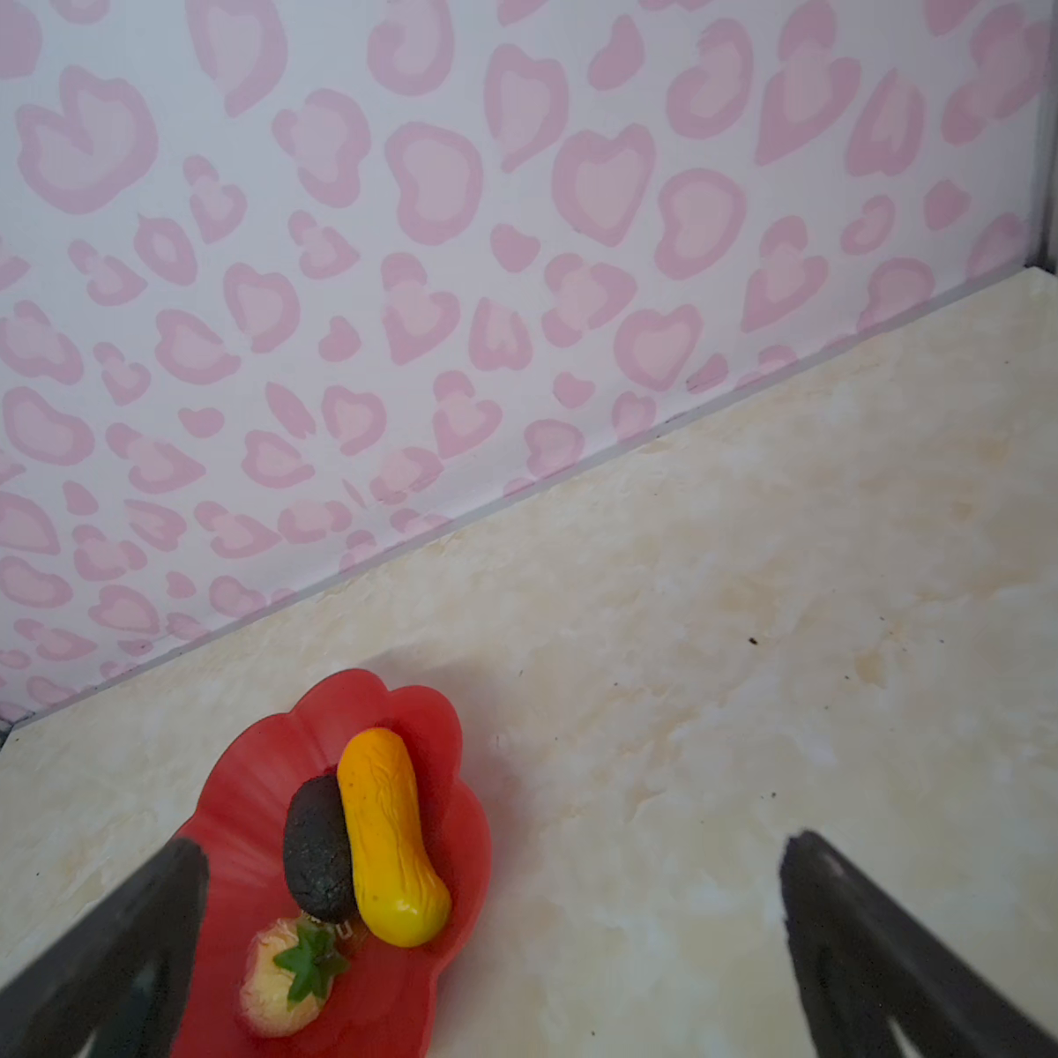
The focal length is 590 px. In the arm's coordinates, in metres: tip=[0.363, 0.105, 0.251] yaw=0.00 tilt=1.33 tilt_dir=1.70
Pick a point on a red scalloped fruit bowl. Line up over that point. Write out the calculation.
Red scalloped fruit bowl: at (378, 1016)
Spot straight below the gripper: below the picture
Offset right in the picture ≈ -0.188 m
Offset up in the picture ≈ 0.035 m
Picture right, in the arm's axes = (cos(yaw), sin(yaw)) = (cos(0.00), sin(0.00)) = (1.000, 0.000)
Picture up, in the arm's axes = (-sin(yaw), cos(yaw)) = (0.000, 1.000)
Move = offset right · picture right + offset up · picture up = -0.188 · (1.000, 0.000) + 0.035 · (0.000, 1.000) = (-0.188, 0.035) m
Goal = tip + move = (0.363, 0.105) + (-0.188, 0.035) = (0.175, 0.140) m
Length of the move = √((-0.188)² + 0.035²) = 0.191 m
Lined up already (within 0.02 m)? 0.191 ≥ 0.02, so no
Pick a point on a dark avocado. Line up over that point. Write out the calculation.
Dark avocado: at (313, 839)
Spot straight below the gripper: below the picture
Offset right in the picture ≈ -0.213 m
Offset up in the picture ≈ 0.110 m
Picture right, in the arm's axes = (cos(yaw), sin(yaw)) = (cos(0.00), sin(0.00)) = (1.000, 0.000)
Picture up, in the arm's axes = (-sin(yaw), cos(yaw)) = (0.000, 1.000)
Move = offset right · picture right + offset up · picture up = -0.213 · (1.000, 0.000) + 0.110 · (0.000, 1.000) = (-0.213, 0.110) m
Goal = tip + move = (0.363, 0.105) + (-0.213, 0.110) = (0.150, 0.215) m
Length of the move = √((-0.213)² + 0.110²) = 0.240 m
Lined up already (within 0.02 m)? 0.240 ≥ 0.02, so no
